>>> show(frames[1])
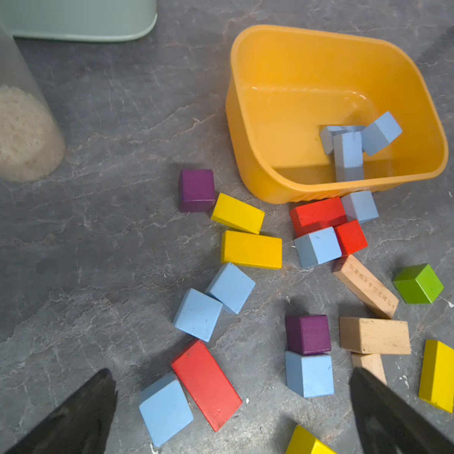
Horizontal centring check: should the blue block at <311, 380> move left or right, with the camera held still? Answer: left
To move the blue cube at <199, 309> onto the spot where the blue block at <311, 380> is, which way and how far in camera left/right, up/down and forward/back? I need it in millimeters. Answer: right 92 / down 60 / forward 12
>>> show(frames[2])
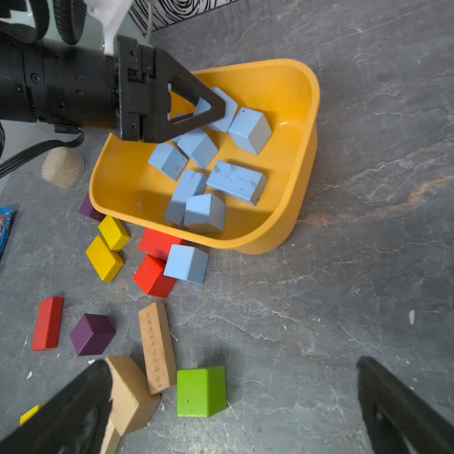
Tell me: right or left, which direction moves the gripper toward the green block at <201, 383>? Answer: left
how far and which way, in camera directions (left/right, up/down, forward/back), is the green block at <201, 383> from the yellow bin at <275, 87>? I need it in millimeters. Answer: left 64 / down 235 / back 42
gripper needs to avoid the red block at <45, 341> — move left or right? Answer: right
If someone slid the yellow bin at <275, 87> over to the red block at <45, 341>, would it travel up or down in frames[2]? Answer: down
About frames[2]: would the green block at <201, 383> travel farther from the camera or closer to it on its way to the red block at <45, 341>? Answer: farther
